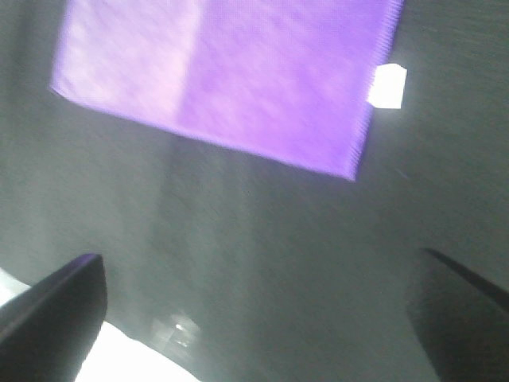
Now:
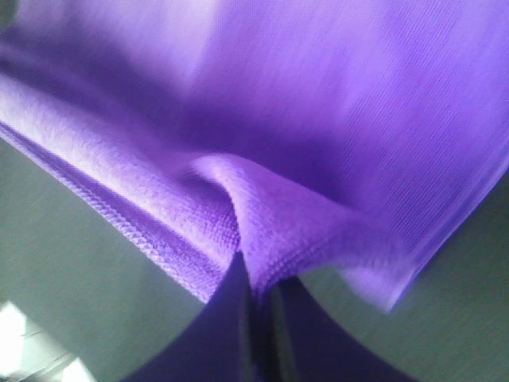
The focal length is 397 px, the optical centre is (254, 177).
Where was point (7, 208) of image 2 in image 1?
[56, 190]
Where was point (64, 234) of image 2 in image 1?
[101, 195]
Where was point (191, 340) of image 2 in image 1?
on the gripper
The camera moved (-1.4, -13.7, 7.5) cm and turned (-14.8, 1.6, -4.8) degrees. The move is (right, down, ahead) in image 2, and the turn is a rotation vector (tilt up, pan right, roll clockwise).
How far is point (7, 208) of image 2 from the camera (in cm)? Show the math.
In image 1: (56, 190)
Lens distortion: small
With the camera's turn undone = (56, 190) rotated by (14.8, -1.6, 4.8) degrees = (39, 67)
Shift in y = 67 − 208 = -141 px
Pixels from centre = 67 − 177 = -110 px
Depth = (focal length × move down − pixels from centre × move ahead) / shift = (397 × (-13.7) − (-110) × 7.5) / (-141) = (-5438.9 − (-825)) / (-141) = -4613.9 / (-141) = 32.7 cm
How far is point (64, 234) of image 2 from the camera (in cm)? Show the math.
In image 1: (101, 195)
Lens distortion: small
With the camera's turn undone = (101, 195) rotated by (14.8, -1.6, 4.8) degrees = (87, 77)
Shift in y = 77 − 234 = -157 px
Pixels from centre = 77 − 177 = -100 px
Depth = (focal length × move down − pixels from centre × move ahead) / shift = (397 × (-13.7) − (-100) × 7.5) / (-157) = (-5438.9 − (-750)) / (-157) = -4688.9 / (-157) = 29.9 cm
